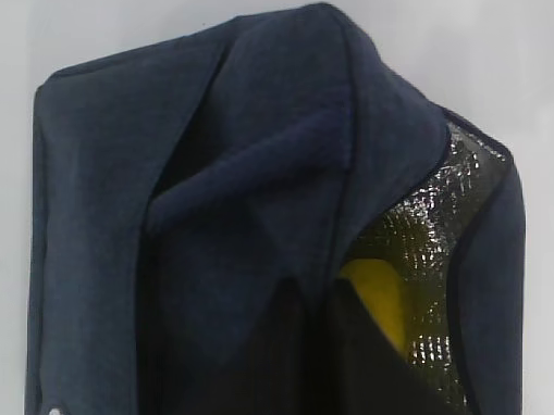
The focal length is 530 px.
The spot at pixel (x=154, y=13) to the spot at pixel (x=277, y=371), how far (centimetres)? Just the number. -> 29.3
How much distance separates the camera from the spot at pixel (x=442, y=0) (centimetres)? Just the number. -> 37.0
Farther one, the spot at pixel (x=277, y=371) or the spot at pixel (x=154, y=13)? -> spot at pixel (x=154, y=13)
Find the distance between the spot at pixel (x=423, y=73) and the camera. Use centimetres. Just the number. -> 36.2
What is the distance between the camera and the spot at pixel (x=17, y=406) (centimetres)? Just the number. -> 29.2
